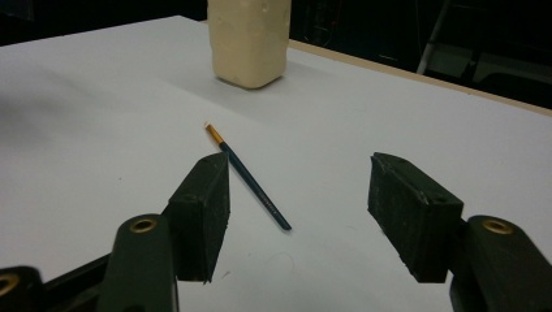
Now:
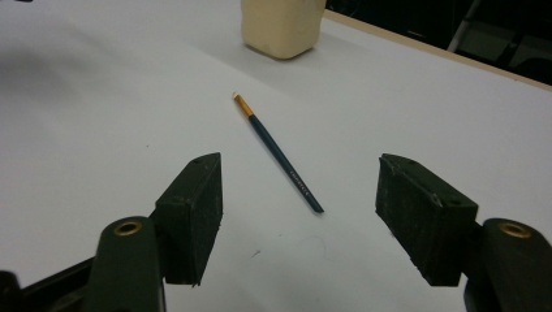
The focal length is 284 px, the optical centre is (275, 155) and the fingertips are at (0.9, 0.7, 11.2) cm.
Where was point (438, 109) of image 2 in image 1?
[400, 125]
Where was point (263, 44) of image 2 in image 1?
[233, 76]
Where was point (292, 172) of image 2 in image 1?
[260, 193]
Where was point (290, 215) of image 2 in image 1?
[259, 234]
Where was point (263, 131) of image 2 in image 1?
[232, 157]
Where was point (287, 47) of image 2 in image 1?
[255, 77]
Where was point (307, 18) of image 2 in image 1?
[273, 49]
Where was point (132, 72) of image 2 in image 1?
[106, 110]
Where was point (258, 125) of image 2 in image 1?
[227, 151]
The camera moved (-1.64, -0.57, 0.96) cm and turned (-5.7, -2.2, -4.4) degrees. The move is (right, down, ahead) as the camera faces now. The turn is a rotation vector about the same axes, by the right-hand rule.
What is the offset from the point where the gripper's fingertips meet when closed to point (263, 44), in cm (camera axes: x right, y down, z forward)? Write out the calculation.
Match in image 1: (233, 76)
Lens distortion: small
With the camera's turn undone = (233, 76) rotated by (5.7, 2.2, 4.4) degrees = (250, 42)
Shift in x = 250 - 263 = -13 px
Pixels from centre = 250 - 275 = -25 px
Depth = (focal length × move right - pixels from centre × move ahead) / shift = (284 × (-1.64) - (-25) × 0.96) / (-13) = (-465.76 - (-24)) / (-13) = -441.76 / (-13) = 34.0 cm
Right of the camera = (x - centre x) × depth / focal length = (263 - 275) × 34.0 / 284 = -1.4 cm
Down from the camera = (y - centre y) × depth / focal length = (44 - 155) × 34.0 / 284 = -13.3 cm
From the fingertips = (right, down, depth) - fingertips = (-1.4, -13.3, 34.0) - (0.9, 0.7, 11.2) = (-2.3, -14.0, 22.8) cm
Would closing now pinch that exact spot? no
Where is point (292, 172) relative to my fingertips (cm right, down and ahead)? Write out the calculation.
Match in image 1: (260, 193)
Lens distortion: small
With the camera's turn undone = (260, 193) rotated by (5.7, 2.2, 4.4) degrees = (269, 164)
Shift in x = 269 - 292 = -23 px
Pixels from centre = 269 - 275 = -6 px
Depth = (focal length × move right - pixels from centre × move ahead) / shift = (284 × (-1.64) - (-6) × 0.96) / (-23) = (-465.76 - (-5.76)) / (-23) = -460 / (-23) = 20.0 cm
Right of the camera = (x - centre x) × depth / focal length = (292 - 275) × 20.0 / 284 = 1.2 cm
Down from the camera = (y - centre y) × depth / focal length = (172 - 155) × 20.0 / 284 = 1.2 cm
From the fingertips = (right, down, depth) - fingertips = (1.2, 1.2, 20.0) - (0.9, 0.7, 11.2) = (0.3, 0.5, 8.8) cm
Would closing now pinch that exact spot? no
